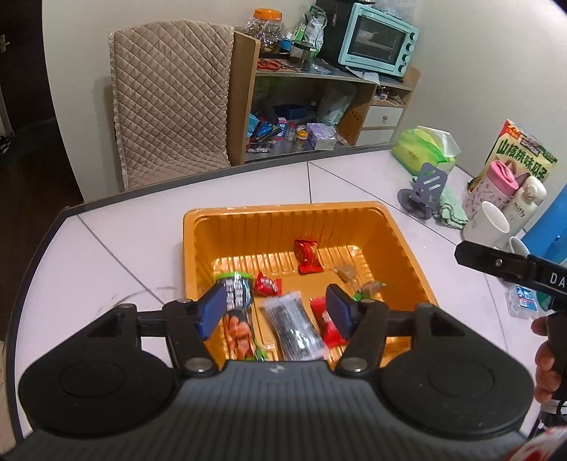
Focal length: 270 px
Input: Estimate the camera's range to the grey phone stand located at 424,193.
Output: 44.4 centimetres.
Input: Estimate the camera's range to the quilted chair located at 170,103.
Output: 81.8 centimetres.
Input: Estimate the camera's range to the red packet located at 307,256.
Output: 34.1 centimetres.
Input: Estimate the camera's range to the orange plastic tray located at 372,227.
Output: 36.7 centimetres.
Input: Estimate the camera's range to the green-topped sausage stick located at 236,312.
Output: 26.8 centimetres.
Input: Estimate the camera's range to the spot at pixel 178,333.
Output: 7.5 centimetres.
